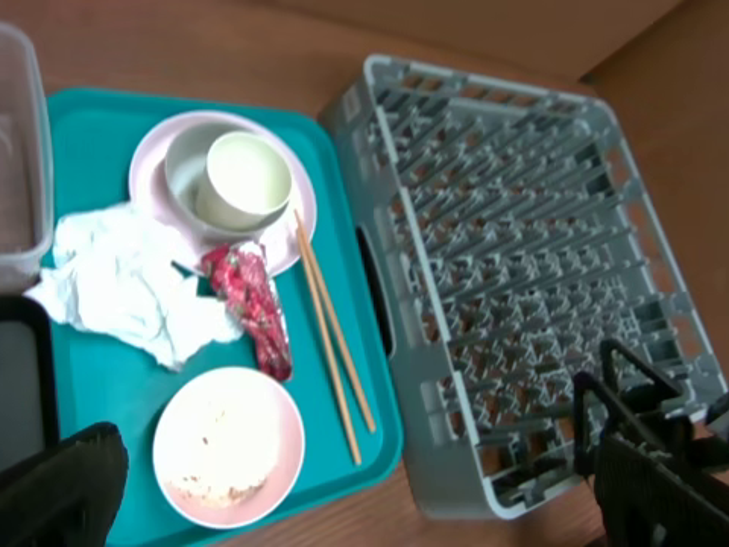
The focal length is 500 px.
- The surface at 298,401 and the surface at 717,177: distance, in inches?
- About 33.0 in.
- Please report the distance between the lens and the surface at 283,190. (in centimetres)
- About 43.5 cm.
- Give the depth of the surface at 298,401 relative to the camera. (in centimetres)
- About 47.4 cm.
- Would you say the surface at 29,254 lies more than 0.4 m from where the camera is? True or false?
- False.
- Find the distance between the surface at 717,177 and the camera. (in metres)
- About 0.859 m.
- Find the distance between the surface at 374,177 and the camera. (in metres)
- About 0.538 m.
